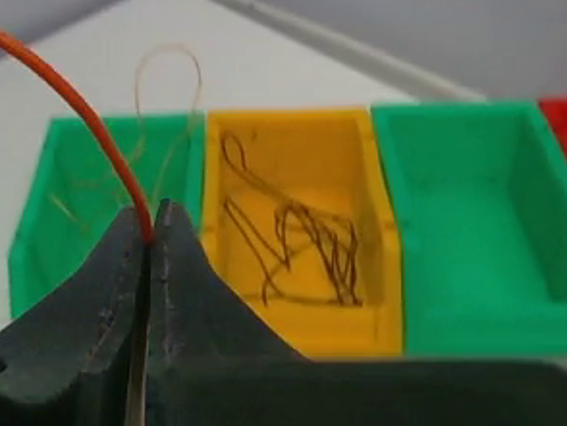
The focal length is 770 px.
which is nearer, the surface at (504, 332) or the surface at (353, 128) the surface at (504, 332)
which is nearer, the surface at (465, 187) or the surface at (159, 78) the surface at (465, 187)
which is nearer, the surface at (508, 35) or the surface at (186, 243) the surface at (186, 243)
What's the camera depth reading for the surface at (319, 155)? 58.8 centimeters
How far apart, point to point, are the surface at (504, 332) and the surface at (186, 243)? 39.4 centimeters
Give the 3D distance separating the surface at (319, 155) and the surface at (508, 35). 21.2 centimeters
